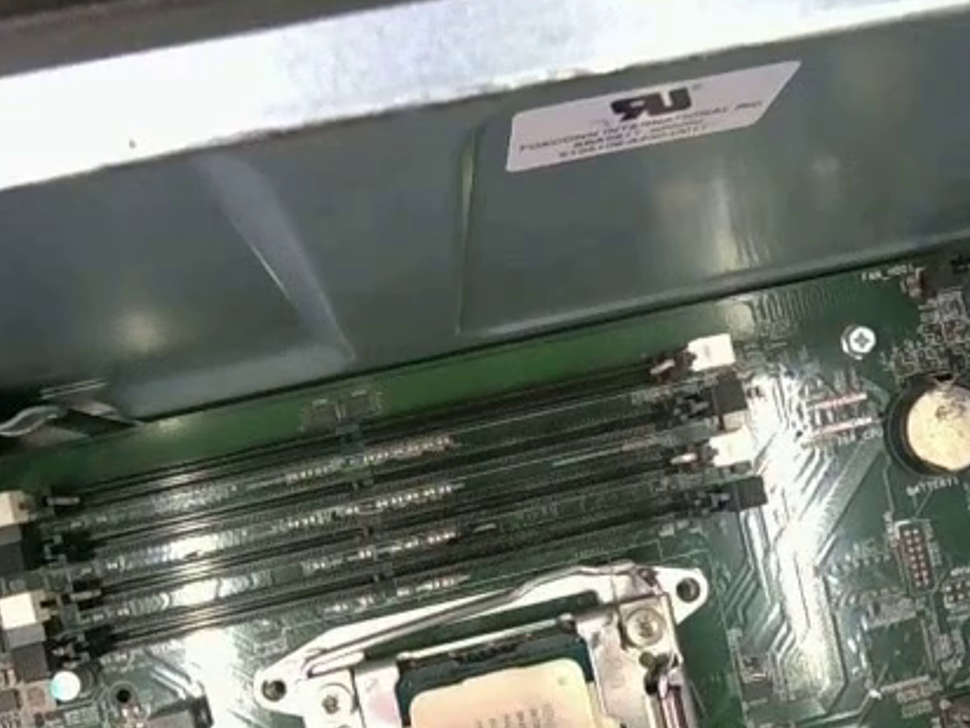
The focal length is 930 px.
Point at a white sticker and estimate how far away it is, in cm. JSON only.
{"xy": [694, 106], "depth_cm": 10.1}
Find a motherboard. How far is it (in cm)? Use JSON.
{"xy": [156, 705], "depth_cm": 20.5}
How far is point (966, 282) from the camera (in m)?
0.203
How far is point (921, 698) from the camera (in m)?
0.219
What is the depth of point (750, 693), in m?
0.215
